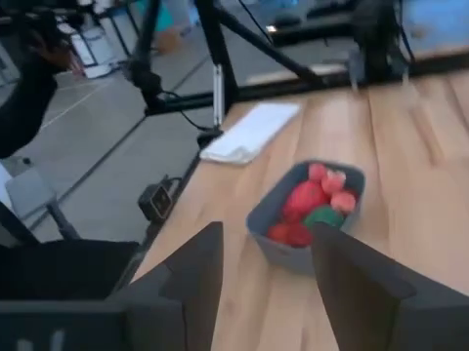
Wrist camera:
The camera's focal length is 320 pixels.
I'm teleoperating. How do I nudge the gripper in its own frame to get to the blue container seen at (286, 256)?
4.1 centimetres right, 16.1 centimetres down, 21.6 centimetres forward
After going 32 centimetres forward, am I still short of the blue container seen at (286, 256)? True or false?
False
